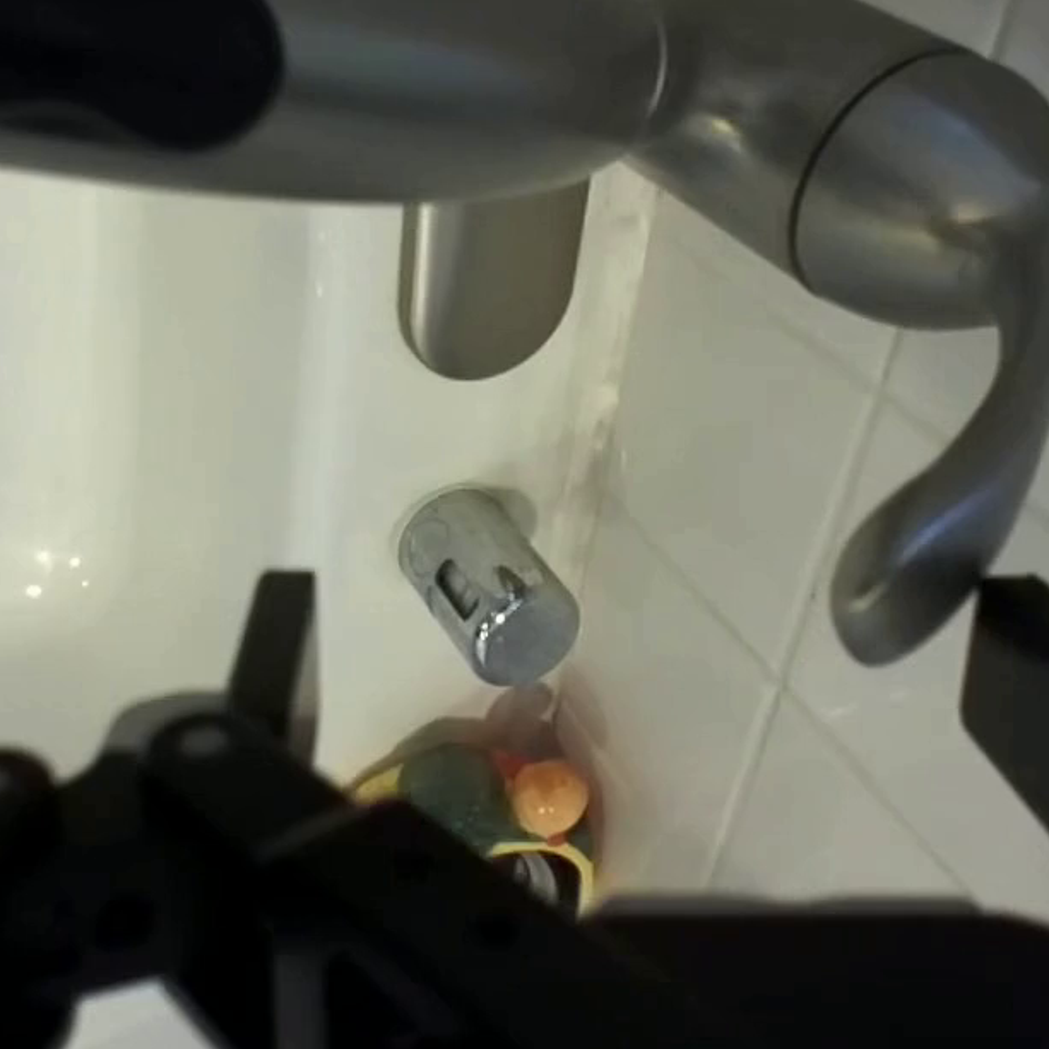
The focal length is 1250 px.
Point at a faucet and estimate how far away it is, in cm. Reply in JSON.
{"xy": [480, 82], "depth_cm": 15.3}
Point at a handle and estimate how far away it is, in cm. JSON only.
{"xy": [984, 442], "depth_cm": 17.2}
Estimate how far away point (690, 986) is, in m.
0.09
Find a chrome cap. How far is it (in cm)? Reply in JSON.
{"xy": [488, 587], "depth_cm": 42.7}
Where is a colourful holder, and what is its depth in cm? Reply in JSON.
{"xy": [497, 801], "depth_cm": 50.6}
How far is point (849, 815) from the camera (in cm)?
38.6
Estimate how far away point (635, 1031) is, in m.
0.07
